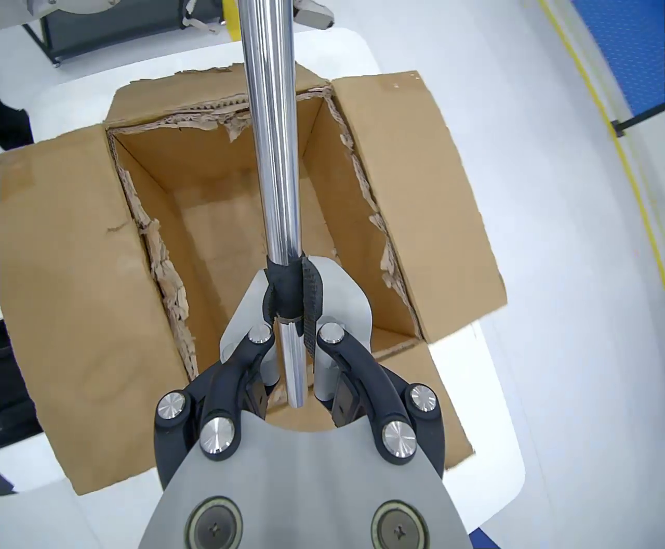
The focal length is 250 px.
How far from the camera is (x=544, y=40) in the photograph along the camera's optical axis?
1646 mm

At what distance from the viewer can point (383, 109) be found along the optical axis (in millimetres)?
270

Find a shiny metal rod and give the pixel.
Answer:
(270, 130)

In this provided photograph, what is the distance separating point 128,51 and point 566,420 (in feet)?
10.088

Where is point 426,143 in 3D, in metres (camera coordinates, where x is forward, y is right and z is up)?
(0.277, 0.121, 0.140)

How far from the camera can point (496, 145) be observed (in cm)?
140.4

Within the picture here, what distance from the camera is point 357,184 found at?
278 mm

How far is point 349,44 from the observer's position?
1.515ft

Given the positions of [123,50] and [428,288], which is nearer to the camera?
[428,288]

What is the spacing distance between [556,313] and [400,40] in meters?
1.839

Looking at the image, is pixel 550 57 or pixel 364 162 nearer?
pixel 364 162

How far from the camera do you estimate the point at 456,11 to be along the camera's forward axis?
1450 millimetres

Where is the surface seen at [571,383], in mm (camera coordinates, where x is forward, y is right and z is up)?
(1391, 1556, -723)

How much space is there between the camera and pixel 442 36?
1.396 meters

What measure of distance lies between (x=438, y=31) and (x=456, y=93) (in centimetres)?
42.5

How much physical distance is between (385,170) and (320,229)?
17.4cm

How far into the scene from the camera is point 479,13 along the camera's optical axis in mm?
1499

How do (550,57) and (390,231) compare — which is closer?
(390,231)
